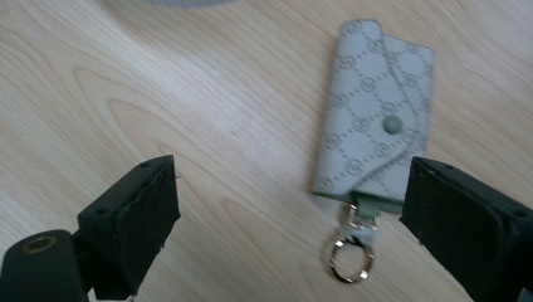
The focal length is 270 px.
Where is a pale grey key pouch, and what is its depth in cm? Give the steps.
Position in the image: (371, 113)
Edges: (348, 282), (391, 37)
Apparent size = √((391 − 348)² + (282 − 37)²) = 249 px
Actual size ≈ 14.8 cm
Distance = focal length × actual size / apparent size = 270 × 14.8 / 249 = 16.0 cm
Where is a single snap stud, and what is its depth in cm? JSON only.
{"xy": [392, 125], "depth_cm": 14.7}
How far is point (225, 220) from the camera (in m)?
0.155
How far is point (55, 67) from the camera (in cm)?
15.8
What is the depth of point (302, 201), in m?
0.162
